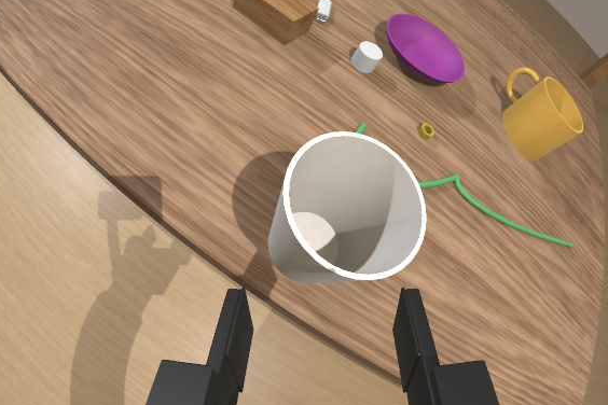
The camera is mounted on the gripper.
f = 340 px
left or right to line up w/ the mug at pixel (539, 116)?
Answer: Right.
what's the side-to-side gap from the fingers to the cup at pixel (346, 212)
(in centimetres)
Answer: 1.8 centimetres to the right.
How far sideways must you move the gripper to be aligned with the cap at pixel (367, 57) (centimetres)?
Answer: 4.8 centimetres to the right.
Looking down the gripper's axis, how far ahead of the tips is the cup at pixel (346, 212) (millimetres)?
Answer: 137 millimetres.
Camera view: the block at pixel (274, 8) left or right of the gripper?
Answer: Left.
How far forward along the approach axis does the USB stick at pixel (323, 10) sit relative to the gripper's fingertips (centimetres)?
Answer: 36.3 centimetres.
